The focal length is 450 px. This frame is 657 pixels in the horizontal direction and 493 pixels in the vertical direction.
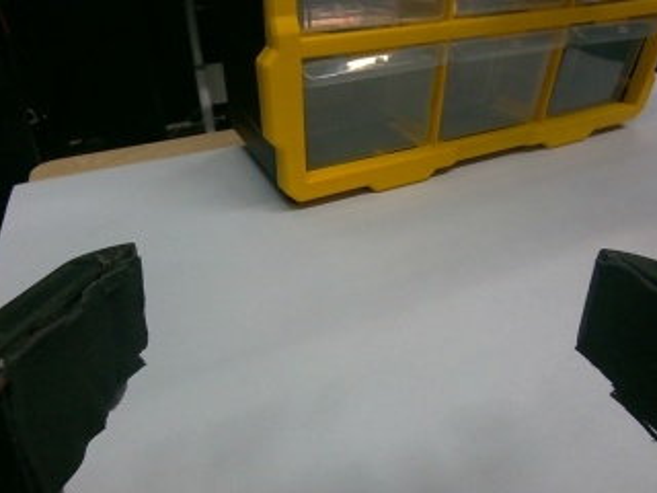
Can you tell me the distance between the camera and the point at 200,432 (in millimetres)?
193

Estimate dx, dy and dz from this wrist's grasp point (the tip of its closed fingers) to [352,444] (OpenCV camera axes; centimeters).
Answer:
(0.2, 7.7, 7.5)

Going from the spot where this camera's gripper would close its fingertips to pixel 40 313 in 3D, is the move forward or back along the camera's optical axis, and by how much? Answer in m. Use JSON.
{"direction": "back", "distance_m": 0.050}

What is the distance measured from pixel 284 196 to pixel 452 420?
0.221 metres

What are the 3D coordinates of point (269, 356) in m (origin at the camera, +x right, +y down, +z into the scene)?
(-0.030, 0.056, 0.227)

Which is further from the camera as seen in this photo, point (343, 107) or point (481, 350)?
point (343, 107)

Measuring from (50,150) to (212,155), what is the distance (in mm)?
1304

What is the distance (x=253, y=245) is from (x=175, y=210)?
83 millimetres

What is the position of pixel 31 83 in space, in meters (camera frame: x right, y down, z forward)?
(-0.911, -0.501, 1.329)

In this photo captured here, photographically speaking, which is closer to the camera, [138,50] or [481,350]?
[481,350]

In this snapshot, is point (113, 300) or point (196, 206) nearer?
point (113, 300)

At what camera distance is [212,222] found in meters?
0.330

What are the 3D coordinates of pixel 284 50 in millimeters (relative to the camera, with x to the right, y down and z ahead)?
(-27, -119, 269)

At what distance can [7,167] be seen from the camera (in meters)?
1.245

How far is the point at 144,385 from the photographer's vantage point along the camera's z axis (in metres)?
0.213

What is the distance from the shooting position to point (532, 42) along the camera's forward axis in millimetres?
354

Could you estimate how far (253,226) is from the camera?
12.76 inches

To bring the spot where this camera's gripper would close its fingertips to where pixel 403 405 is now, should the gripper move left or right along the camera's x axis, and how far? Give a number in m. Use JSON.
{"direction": "right", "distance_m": 0.026}

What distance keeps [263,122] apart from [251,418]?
190 mm

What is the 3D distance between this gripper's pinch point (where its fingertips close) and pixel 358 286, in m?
0.159

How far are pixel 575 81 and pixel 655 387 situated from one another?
0.420 m

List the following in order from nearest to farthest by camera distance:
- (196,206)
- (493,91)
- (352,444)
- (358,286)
(352,444)
(358,286)
(196,206)
(493,91)

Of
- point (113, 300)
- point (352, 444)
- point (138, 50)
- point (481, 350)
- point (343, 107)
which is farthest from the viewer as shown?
point (138, 50)

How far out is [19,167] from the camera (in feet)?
4.130

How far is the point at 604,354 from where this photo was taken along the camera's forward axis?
87 mm

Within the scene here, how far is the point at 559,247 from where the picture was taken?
30.0cm

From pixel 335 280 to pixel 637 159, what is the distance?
32.5 centimetres
